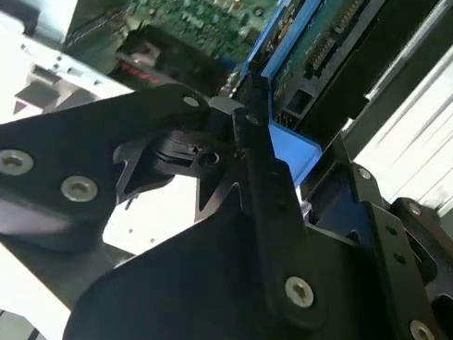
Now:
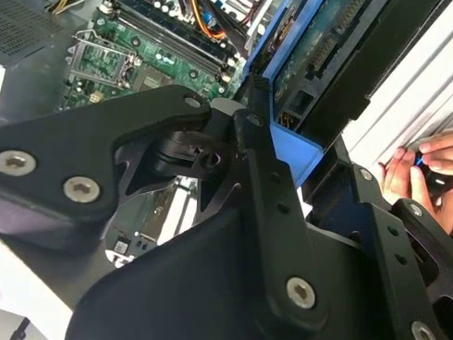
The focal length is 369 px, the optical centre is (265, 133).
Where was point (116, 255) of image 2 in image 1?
hidden
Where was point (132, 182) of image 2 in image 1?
on the gripper
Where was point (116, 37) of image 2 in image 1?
out of view
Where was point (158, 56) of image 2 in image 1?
out of view
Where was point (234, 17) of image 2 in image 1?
out of view
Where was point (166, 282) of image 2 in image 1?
on the gripper
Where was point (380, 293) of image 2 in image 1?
on the gripper
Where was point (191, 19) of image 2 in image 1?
out of view
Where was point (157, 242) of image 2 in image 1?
hidden
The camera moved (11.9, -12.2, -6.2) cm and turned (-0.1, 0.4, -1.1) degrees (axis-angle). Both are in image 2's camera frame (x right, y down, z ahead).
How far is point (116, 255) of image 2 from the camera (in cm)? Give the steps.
Match in image 1: hidden, so can't triangulate
Depth ≈ 37.8 cm
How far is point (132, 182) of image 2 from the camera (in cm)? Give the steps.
Match in image 1: it moves with the camera, so can't triangulate
Depth ≈ 10.3 cm
